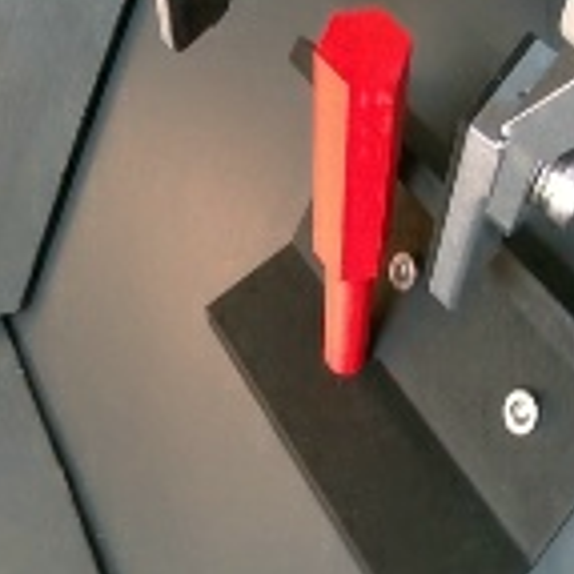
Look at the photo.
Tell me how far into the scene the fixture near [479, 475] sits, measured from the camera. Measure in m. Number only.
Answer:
0.197
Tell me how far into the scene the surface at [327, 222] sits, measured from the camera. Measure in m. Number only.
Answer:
0.170
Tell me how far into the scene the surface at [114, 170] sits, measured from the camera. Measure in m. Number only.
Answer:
0.331
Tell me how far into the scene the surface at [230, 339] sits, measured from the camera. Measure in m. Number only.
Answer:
0.224
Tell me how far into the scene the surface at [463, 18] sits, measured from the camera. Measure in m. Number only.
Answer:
0.210
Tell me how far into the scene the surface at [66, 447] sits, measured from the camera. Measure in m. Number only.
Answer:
0.354
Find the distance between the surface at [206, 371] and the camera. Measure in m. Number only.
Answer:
0.284
